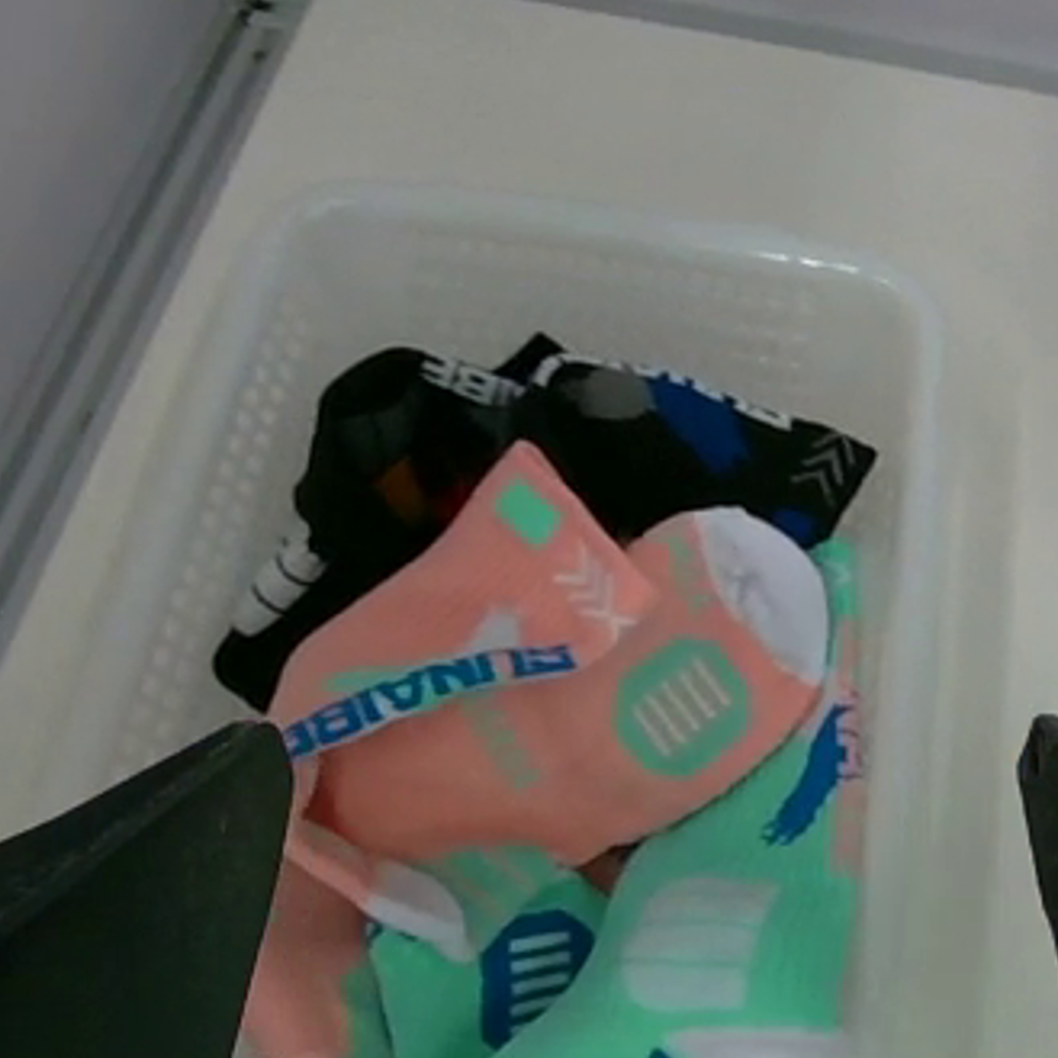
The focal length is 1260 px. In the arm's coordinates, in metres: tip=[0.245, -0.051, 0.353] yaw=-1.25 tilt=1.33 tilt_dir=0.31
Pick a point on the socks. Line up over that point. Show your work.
Socks: at (699, 699)
Spot straight below the gripper: (614, 1020)
Gap right in the image ≈ 0.029 m
Gap up in the image ≈ 0.113 m
Image right, in the arm's axes = (cos(yaw), sin(yaw)) = (cos(-1.25), sin(-1.25)) = (0.315, -0.949)
Image up, in the arm's axes = (-sin(yaw), cos(yaw)) = (0.949, 0.315)
Move = gap right × image right + gap up × image up = 0.029 × (0.315, -0.949) + 0.113 × (0.949, 0.315) = (0.116, 0.008) m
New position = tip + move = (0.245, -0.051) + (0.116, 0.008) = (0.361, -0.043) m
Length of the move = √(0.116² + 0.008²) = 0.116 m
Lined up already (within 0.02 m)? 0.116 ≥ 0.02, so no
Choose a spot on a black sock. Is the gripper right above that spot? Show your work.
Black sock: at (393, 445)
Spot straight below the gripper: (614, 1020)
Gap right in the image ≈ -0.085 m
Gap up in the image ≈ 0.205 m
Image right, in the arm's axes = (cos(yaw), sin(yaw)) = (cos(-1.25), sin(-1.25)) = (0.315, -0.949)
Image up, in the arm's axes = (-sin(yaw), cos(yaw)) = (0.949, 0.315)
Move = gap right × image right + gap up × image up = -0.085 × (0.315, -0.949) + 0.205 × (0.949, 0.315) = (0.168, 0.145) m
New position = tip + move = (0.245, -0.051) + (0.168, 0.145) = (0.413, 0.094) m
Length of the move = √(0.168² + 0.145²) = 0.222 m
Lined up (within 0.02 m)? 0.222 ≥ 0.02, so no
